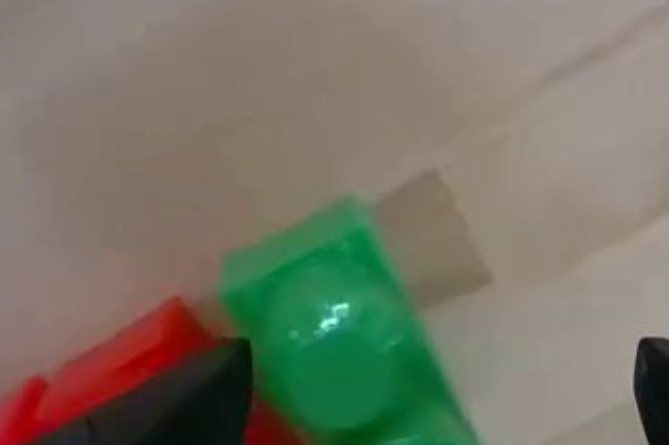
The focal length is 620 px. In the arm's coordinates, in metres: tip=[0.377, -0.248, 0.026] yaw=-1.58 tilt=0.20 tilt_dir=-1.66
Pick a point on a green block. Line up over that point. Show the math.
Green block: pixel (346, 371)
Going straight down, the gripper lands at: (407, 290)
Error right in the picture ~ -0.019 m
Error up in the picture ~ 0.003 m
Picture right, in the arm's axes = (cos(yaw), sin(yaw)) = (cos(-1.58), sin(-1.58)) = (-0.009, -1.000)
Picture up, in the arm's axes = (-sin(yaw), cos(yaw)) = (1.000, -0.009)
Move = error right * picture right + error up * picture up = -0.019 * (-0.009, -1.000) + 0.003 * (1.000, -0.009) = (0.003, 0.019) m
New position = tip + move = (0.377, -0.248) + (0.003, 0.019) = (0.380, -0.229) m
Length of the move = sqrt(0.003**2 + 0.019**2) = 0.019 m
Lined up before the move (within 0.02 m)? 0.019 < 0.02, so yes
